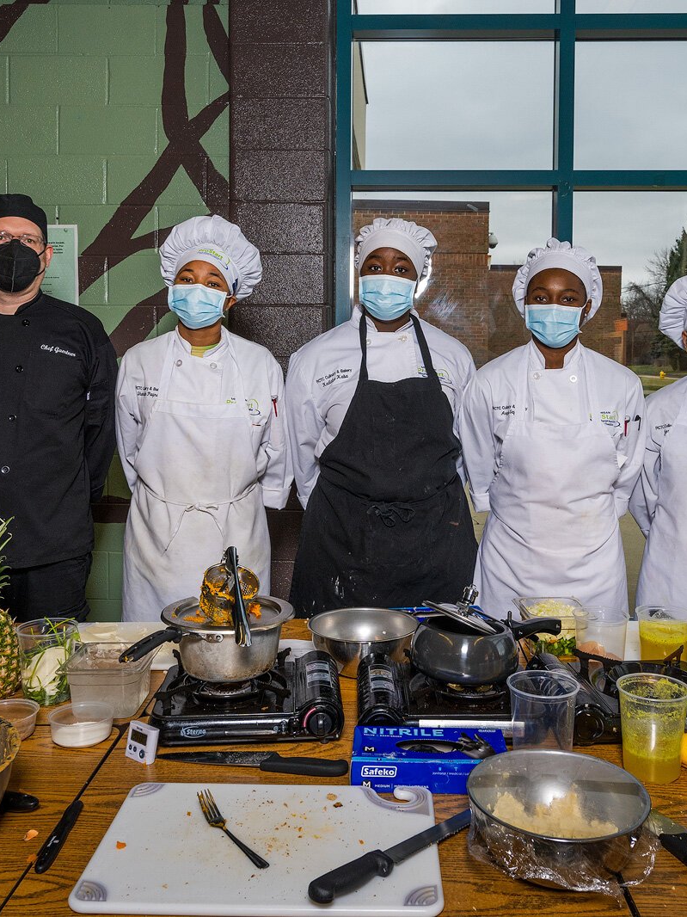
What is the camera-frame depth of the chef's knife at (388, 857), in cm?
112.5
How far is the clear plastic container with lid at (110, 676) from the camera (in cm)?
161.5
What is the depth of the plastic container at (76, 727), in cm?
154.7
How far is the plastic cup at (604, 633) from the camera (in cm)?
184.7
